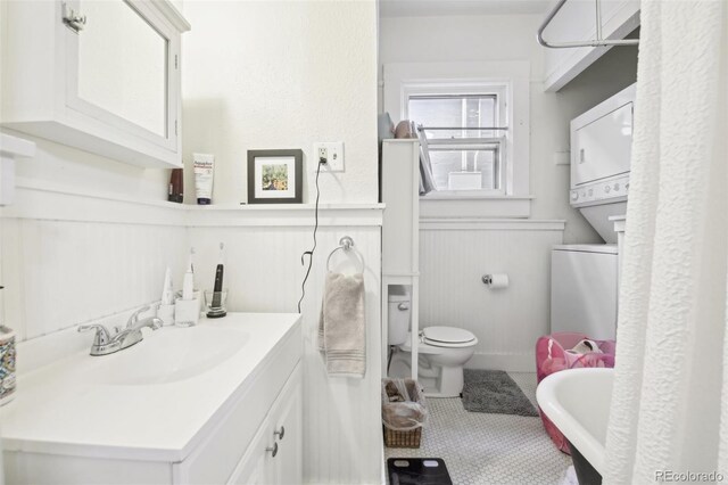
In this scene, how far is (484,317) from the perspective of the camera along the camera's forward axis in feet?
7.90

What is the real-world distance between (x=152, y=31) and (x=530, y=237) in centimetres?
244

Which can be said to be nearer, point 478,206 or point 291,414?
point 291,414

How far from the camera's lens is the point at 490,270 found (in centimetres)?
240

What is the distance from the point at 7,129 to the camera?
2.22ft

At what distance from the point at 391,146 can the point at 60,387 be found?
139cm

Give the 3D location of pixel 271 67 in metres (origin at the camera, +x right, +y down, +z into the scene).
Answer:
(-0.37, -0.69, 1.26)

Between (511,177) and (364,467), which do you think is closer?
(364,467)

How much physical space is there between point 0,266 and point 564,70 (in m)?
2.76

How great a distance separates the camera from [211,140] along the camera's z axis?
128 cm

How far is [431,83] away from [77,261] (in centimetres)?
241

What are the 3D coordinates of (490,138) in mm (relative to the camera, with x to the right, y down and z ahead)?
(986, -809, 2477)

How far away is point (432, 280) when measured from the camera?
7.97 feet

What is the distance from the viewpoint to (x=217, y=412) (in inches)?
20.8

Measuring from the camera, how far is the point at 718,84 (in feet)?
1.24

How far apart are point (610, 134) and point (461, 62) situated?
1141 mm

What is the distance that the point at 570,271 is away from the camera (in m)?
2.06

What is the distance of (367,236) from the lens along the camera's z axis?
1.23 m

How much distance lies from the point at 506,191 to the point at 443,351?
1.32 meters

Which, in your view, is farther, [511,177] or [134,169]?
[511,177]

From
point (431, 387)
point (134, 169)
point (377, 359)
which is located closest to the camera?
point (134, 169)

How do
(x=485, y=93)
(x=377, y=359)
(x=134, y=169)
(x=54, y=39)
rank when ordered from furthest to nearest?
(x=485, y=93) > (x=377, y=359) > (x=134, y=169) > (x=54, y=39)

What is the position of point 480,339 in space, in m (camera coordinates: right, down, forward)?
(0.88, 0.74, 2.41)
